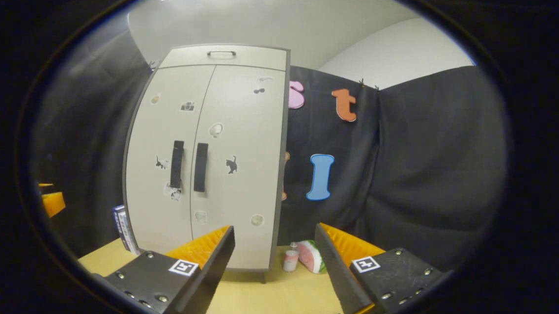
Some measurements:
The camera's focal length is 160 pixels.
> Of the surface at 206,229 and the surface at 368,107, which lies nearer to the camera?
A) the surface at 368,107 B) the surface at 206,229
B
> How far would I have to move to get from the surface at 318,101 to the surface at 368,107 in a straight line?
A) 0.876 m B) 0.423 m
B
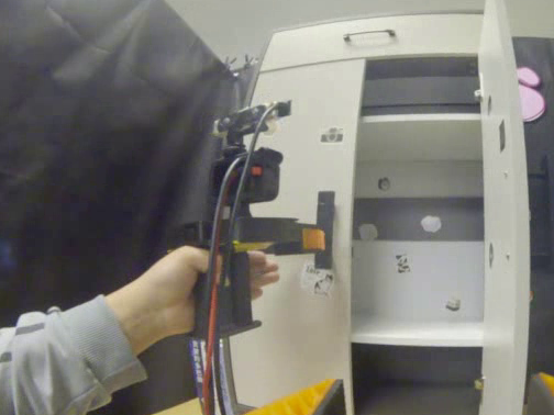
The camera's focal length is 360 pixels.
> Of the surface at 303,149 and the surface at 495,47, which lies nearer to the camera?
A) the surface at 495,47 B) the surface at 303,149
A
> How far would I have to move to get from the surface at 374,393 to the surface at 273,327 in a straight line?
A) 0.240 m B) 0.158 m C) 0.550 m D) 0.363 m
D
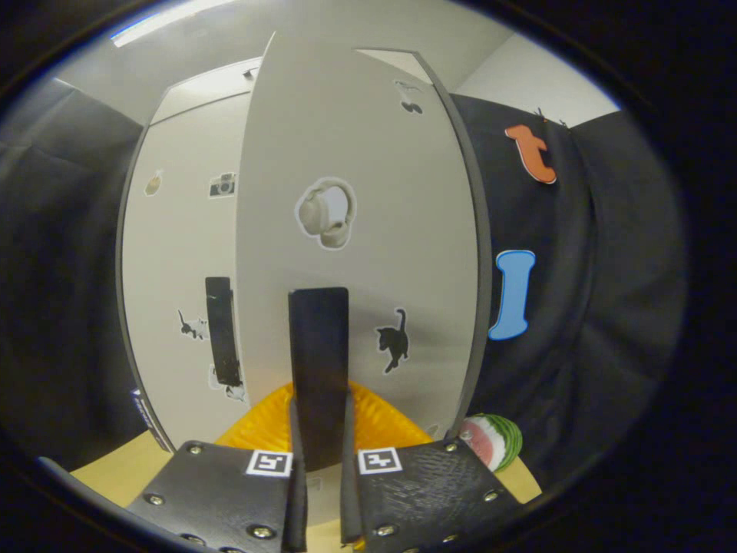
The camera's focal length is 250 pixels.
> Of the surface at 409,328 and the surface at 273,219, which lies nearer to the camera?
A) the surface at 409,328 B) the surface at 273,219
B
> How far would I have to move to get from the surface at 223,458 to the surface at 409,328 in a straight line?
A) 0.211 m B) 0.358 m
A
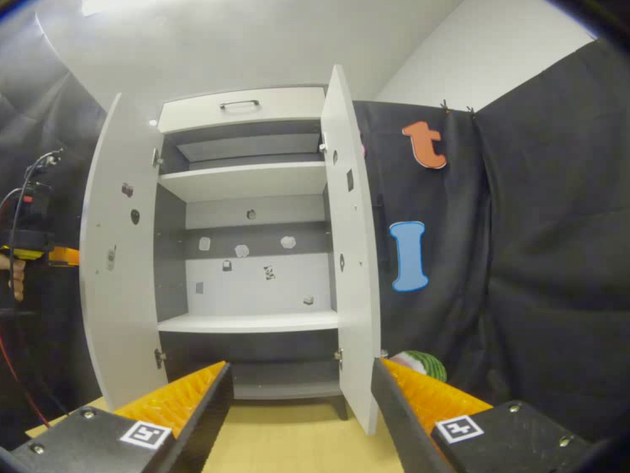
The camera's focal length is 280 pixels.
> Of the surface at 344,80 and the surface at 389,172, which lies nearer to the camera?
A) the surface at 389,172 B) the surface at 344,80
B
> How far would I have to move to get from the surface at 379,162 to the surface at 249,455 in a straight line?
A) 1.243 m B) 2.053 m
A
